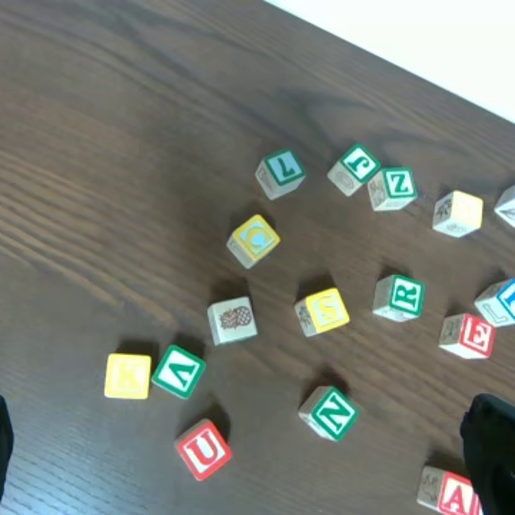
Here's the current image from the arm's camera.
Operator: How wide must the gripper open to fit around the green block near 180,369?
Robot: 2.9 centimetres
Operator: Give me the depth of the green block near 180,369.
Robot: 34.0 centimetres
